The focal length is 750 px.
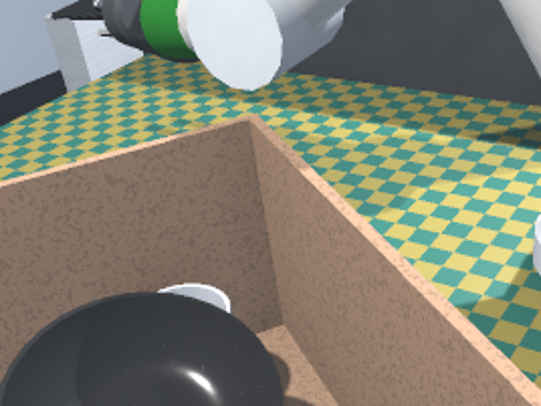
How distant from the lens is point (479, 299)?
22.08 inches

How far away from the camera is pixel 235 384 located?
0.408 metres

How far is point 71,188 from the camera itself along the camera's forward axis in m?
0.460

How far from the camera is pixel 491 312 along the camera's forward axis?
54.6cm

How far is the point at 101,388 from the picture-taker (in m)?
0.411

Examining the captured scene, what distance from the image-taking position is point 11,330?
0.484 metres

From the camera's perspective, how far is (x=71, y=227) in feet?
1.542

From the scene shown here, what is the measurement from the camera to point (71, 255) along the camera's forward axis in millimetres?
478
